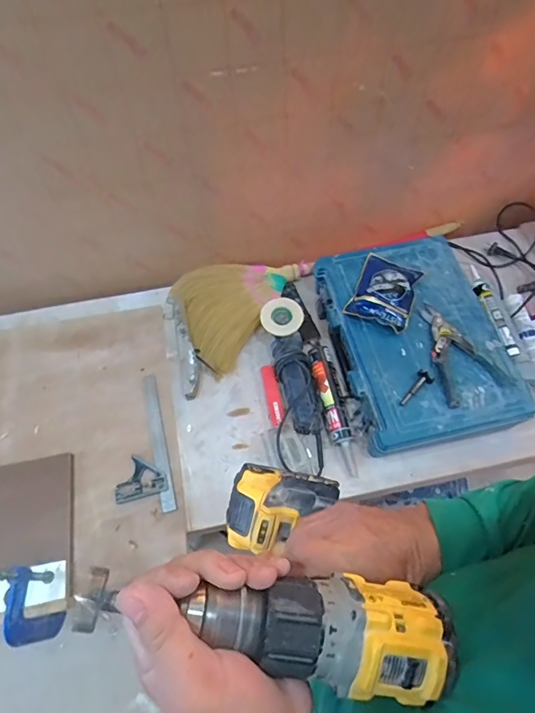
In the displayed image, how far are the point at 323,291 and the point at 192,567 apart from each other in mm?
882

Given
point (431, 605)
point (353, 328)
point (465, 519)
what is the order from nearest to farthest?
point (431, 605)
point (465, 519)
point (353, 328)

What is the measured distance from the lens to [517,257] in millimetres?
1219

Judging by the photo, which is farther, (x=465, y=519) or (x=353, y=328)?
(x=353, y=328)

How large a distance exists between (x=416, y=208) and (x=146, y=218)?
2.353 ft

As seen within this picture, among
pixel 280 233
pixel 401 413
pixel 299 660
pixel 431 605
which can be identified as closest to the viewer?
pixel 299 660

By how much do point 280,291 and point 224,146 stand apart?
1.181ft

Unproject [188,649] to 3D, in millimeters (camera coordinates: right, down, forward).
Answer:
(-44, 162, 241)

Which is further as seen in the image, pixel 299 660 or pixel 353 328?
pixel 353 328

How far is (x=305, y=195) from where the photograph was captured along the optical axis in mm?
1078

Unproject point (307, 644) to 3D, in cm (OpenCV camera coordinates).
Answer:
(2.4, 17.2, 26.1)

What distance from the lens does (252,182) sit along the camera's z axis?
101.7cm

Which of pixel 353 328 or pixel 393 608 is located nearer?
pixel 393 608

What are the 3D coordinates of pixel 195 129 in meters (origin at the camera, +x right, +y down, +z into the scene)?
(-0.146, -0.462, 0.890)

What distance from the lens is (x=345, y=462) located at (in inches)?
36.56

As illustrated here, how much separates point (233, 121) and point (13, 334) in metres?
0.739

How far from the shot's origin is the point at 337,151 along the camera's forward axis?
0.984m

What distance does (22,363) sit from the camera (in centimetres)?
101.2

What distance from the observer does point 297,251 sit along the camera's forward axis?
1193 mm

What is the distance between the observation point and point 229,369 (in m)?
1.042

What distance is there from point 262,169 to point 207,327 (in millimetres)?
395

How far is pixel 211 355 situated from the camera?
103.5cm

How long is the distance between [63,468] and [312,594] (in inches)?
30.58
